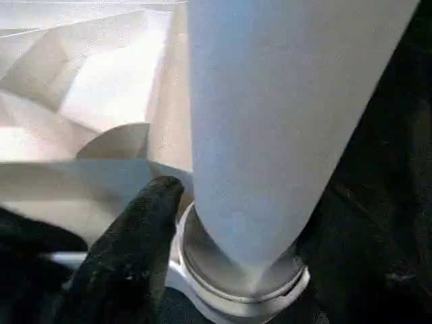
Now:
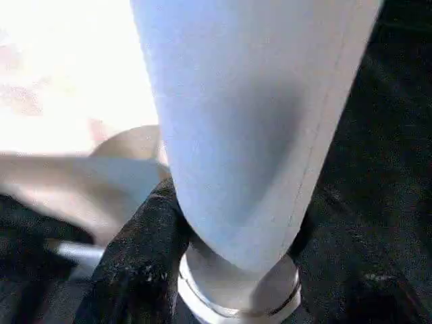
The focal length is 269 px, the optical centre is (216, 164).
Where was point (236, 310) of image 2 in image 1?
moved
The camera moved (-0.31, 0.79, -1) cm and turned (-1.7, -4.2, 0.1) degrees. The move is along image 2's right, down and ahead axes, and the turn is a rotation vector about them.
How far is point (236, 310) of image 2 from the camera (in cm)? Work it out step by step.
Same point in image 1: it moved, so can't triangulate
Depth by eye ≈ 10.5 cm
